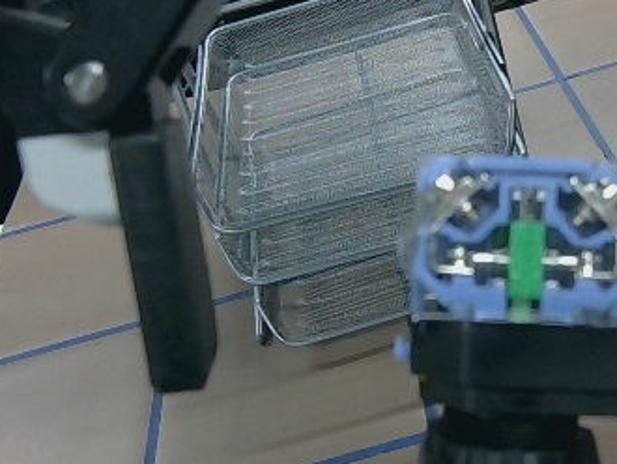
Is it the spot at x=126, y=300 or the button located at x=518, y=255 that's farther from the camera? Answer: spot at x=126, y=300
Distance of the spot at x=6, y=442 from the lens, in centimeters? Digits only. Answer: 82.2
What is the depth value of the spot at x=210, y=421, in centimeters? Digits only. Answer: 76.3
